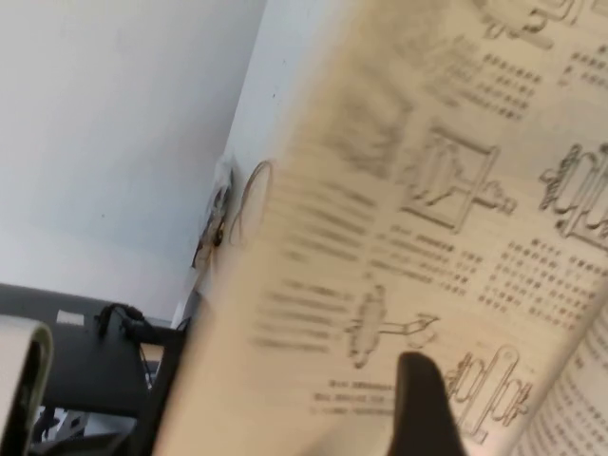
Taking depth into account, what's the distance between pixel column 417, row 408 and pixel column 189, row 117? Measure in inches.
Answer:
24.3 inches
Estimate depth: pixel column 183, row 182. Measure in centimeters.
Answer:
69.6 centimeters
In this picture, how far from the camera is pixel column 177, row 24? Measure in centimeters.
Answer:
62.1 centimeters
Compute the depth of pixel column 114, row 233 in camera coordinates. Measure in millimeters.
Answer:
701 millimeters
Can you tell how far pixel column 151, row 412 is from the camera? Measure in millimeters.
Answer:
249 millimeters
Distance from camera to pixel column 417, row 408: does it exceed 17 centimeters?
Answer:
Nope
